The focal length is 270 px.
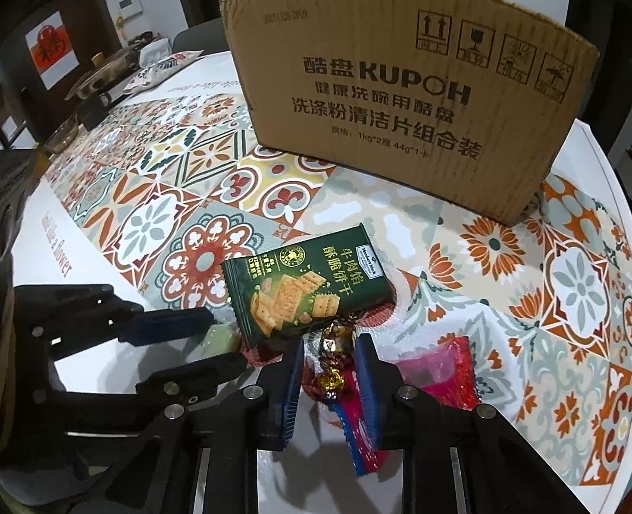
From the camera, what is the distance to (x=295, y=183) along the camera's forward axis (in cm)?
21.0

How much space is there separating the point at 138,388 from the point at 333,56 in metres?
0.199

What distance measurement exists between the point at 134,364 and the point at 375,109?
0.238 m

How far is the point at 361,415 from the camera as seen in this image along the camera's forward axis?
3.96 inches

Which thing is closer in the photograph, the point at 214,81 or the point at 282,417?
the point at 282,417

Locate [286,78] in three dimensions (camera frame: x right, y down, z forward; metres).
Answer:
(-0.022, -0.126, 0.156)

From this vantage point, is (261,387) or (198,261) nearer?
(261,387)

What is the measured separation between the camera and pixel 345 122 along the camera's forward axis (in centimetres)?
16.9

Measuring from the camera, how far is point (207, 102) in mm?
342

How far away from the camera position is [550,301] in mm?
130

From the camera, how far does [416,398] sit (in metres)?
0.070

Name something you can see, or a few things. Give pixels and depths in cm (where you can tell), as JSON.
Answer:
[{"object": "red-blue packet", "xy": [364, 443]}, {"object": "bag", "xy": [161, 70], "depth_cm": 49.7}, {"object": "cardboard box", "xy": [407, 115], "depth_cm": 14.0}, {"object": "dark green cracker packet", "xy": [304, 284], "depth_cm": 13.8}, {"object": "gold-foil wrapped chocolate", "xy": [336, 355], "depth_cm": 11.9}]

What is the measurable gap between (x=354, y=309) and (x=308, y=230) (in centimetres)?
7.1

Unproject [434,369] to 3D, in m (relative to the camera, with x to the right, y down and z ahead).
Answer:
(0.054, 0.051, 0.105)

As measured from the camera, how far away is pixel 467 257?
15.7cm

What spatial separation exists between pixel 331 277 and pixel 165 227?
0.161 meters

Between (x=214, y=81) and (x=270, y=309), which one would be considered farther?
(x=214, y=81)

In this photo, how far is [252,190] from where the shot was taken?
212mm
